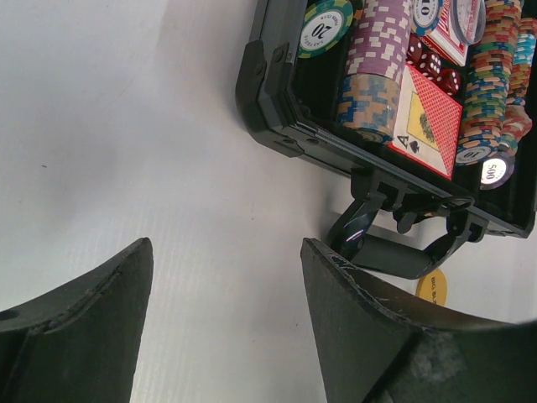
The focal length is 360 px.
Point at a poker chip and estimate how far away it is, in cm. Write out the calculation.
Pixel: (499, 165)
Edge pixels: (482, 170), (514, 170)
Apparent size = 514 − 482 = 32 px
Actual size ≈ 3.1 cm
Distance = focal length × actual size / apparent size = 360 × 3.1 / 32 = 34.9 cm
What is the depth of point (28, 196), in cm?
15.4
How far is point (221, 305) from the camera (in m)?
0.209
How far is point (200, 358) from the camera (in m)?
0.203
